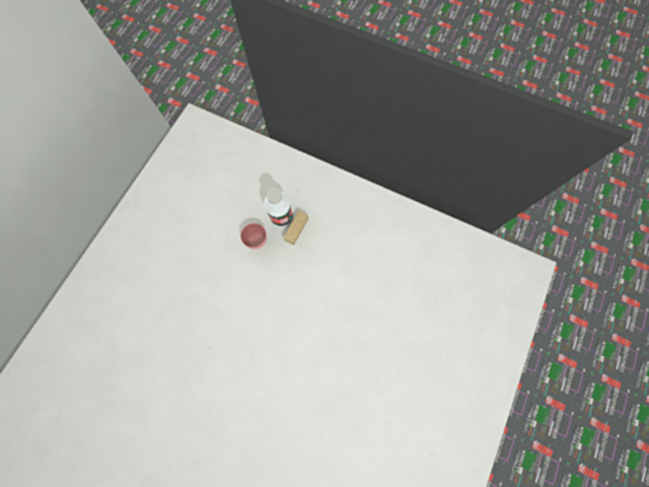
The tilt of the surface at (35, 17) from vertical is 0°.
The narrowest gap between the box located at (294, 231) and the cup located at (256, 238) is 0.035 m.
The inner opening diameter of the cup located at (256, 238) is 0.053 m.
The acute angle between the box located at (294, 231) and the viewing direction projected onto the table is 29°.
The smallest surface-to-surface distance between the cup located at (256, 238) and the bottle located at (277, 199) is 0.023 m.
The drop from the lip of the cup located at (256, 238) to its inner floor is 0.036 m.
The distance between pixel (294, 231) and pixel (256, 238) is 0.092 m.
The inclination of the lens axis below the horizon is 74°.
